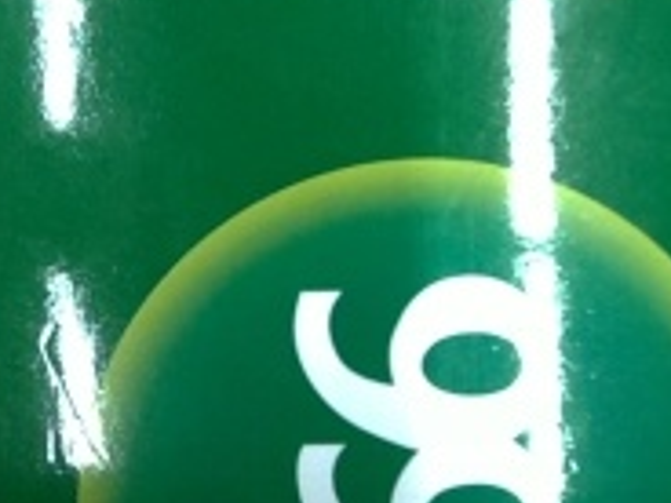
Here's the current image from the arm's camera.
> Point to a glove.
I can't answer that: there isn't a glove in the photo.
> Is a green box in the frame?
Yes.
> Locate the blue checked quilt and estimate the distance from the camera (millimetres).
I can't answer that: there isn't a blue checked quilt in the photo.
